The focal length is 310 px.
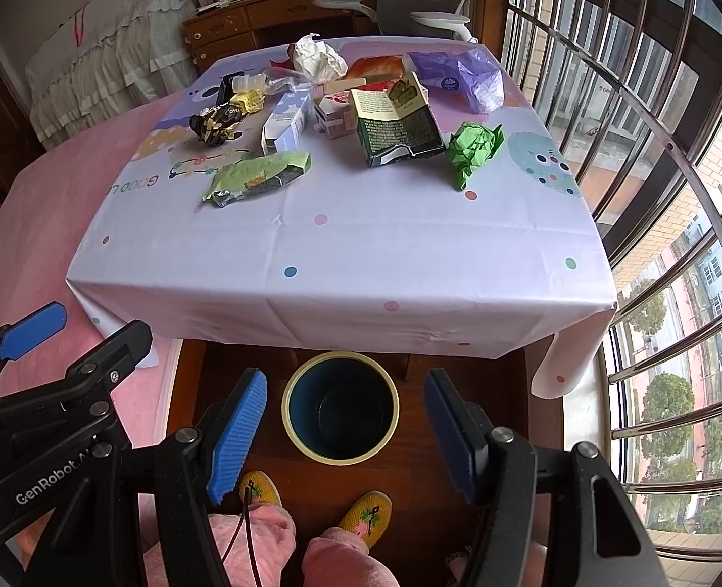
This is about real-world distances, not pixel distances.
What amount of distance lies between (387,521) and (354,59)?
3.474 ft

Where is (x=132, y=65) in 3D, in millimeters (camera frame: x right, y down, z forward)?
(-1205, -1223, 963)

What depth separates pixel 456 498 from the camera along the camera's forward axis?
27.39 inches

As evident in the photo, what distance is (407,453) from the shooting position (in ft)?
2.52

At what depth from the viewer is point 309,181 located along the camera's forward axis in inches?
12.17

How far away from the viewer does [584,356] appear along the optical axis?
0.952 ft

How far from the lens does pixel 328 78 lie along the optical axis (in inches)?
15.59

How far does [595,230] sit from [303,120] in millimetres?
370

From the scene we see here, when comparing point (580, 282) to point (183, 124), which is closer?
point (580, 282)

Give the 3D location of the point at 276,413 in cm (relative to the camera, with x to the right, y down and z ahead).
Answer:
(-24.6, 35.5, 84.2)

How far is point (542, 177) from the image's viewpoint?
0.30 meters

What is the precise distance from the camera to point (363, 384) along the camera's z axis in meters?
0.76

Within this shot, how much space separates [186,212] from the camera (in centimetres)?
30.8

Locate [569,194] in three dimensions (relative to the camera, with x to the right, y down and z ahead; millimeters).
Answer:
(240, -111, 284)

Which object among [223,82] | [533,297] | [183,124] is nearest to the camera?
[533,297]

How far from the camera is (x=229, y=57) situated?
561mm

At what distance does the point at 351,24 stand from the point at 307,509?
1.89 metres

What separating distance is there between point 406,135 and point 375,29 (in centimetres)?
124.2

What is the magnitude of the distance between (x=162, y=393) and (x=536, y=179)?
76.1cm

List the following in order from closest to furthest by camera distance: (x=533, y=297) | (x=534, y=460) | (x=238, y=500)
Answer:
(x=534, y=460) → (x=533, y=297) → (x=238, y=500)

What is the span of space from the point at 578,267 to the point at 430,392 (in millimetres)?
237

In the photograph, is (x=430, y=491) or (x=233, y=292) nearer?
(x=233, y=292)

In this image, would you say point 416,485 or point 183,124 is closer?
point 183,124
